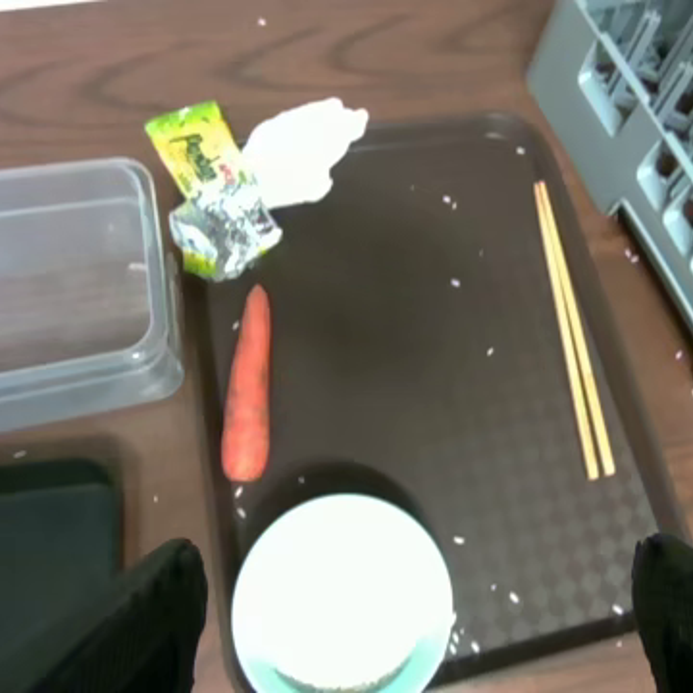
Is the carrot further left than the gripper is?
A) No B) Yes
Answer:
B
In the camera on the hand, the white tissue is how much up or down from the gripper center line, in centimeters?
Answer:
up by 0.2 cm
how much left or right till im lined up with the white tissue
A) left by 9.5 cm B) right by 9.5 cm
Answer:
A
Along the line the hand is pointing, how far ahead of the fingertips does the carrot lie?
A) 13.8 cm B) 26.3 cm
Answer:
B
